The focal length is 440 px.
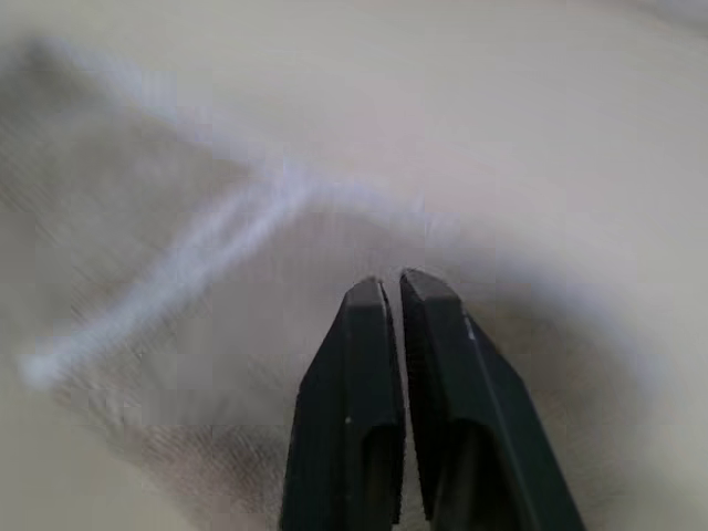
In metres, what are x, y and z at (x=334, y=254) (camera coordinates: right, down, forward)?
(-0.005, -0.003, 0.142)

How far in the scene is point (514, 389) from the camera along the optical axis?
0.206ft

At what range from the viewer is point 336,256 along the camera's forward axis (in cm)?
14.2

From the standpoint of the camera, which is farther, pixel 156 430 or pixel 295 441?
pixel 156 430

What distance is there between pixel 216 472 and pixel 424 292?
0.208 ft

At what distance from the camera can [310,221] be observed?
5.95 inches

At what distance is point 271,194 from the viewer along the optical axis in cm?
15.9

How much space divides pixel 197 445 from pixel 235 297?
0.045 meters

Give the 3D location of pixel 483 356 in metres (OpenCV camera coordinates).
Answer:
(0.020, 0.014, 0.065)

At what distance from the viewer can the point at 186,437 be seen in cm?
10.2

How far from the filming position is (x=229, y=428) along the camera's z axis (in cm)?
10.3

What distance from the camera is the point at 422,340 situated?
0.071m

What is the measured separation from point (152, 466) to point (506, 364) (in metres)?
0.083

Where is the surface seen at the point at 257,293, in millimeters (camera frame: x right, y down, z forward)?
(-28, 9, 133)

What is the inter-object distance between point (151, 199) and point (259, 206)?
0.129ft

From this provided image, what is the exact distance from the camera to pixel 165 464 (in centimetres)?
10.0

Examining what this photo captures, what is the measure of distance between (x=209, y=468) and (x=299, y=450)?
0.052 meters

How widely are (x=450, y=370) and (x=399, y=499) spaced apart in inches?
0.89

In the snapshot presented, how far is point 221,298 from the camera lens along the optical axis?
13.2 cm
